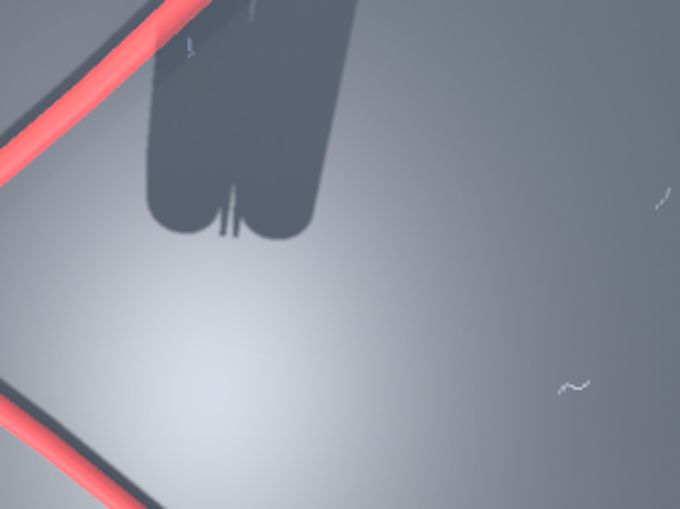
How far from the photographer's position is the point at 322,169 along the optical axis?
0.132 m

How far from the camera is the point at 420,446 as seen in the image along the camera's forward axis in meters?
0.158

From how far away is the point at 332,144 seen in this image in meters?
0.131

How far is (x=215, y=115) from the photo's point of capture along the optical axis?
0.127m

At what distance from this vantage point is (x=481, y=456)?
15.9cm
